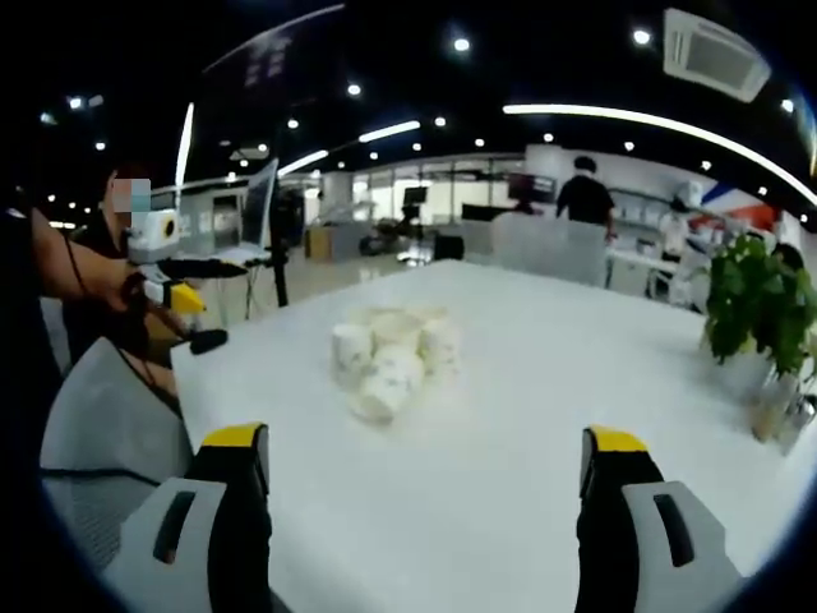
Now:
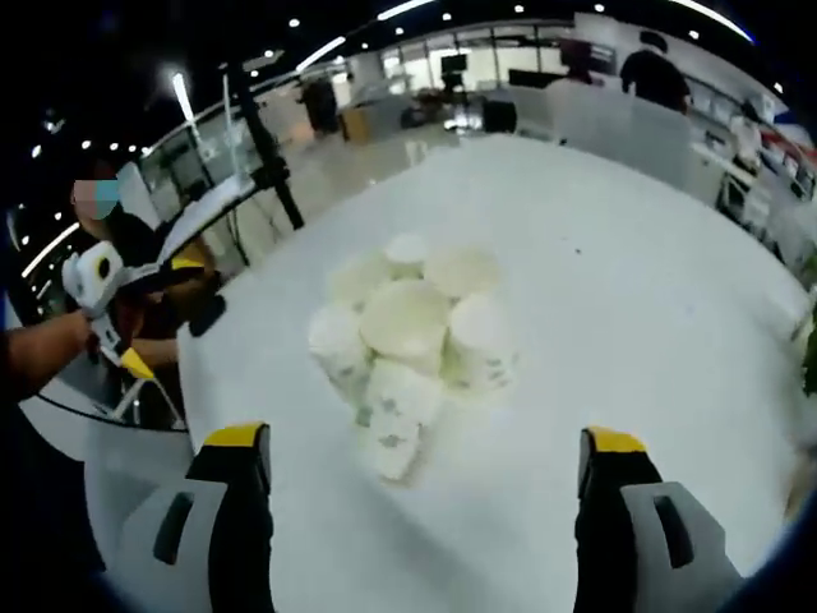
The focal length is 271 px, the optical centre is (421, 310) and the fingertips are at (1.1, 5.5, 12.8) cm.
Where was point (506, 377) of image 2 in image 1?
[457, 366]
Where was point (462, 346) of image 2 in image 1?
[432, 336]
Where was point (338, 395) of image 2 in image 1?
[340, 388]
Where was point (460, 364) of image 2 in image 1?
[429, 353]
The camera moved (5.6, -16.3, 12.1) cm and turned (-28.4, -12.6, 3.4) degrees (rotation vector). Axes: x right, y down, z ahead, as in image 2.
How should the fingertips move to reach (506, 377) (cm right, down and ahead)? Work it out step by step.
In image 1: (457, 366)
Lens distortion: small
With the camera's turn undone = (457, 366) rotated by (28.4, 12.6, -3.4) degrees = (523, 223)
Shift in y = 223 - 377 = -154 px
Pixels from centre = 223 - 310 = -87 px
Depth = (focal length * move down - pixels from centre * move ahead) / shift = (271 * (-16.3) - (-87) * 12.1) / (-154) = (-4417.3 - (-1052.7)) / (-154) = -3364.6 / (-154) = 21.8 cm
Right of the camera ~ 7.2 cm
Down from the camera ~ 5.7 cm
Offset = (right, down, depth) - fingertips = (7.2, 5.7, 21.8) - (1.1, 5.5, 12.8) = (6.1, 0.2, 9.0) cm
Would the fingertips close on that exact spot? no
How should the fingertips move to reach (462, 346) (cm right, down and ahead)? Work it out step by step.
In image 1: (432, 336)
Lens distortion: small
With the camera's turn undone = (432, 336) rotated by (28.4, 12.6, -3.4) degrees = (495, 190)
Shift in y = 190 - 346 = -156 px
Pixels from centre = 190 - 310 = -120 px
Depth = (focal length * move down - pixels from centre * move ahead) / shift = (271 * (-16.3) - (-120) * 12.1) / (-156) = (-4417.3 - (-1452)) / (-156) = -2965.3 / (-156) = 19.0 cm
Right of the camera = (x - centre x) * depth / focal length = (462 - 421) * 19.0 / 271 = 2.9 cm
Down from the camera = (y - centre y) * depth / focal length = (346 - 310) * 19.0 / 271 = 2.5 cm
Offset = (right, down, depth) - fingertips = (2.9, 2.5, 19.0) - (1.1, 5.5, 12.8) = (1.8, -3.0, 6.2) cm
Would the fingertips close on that exact spot? no
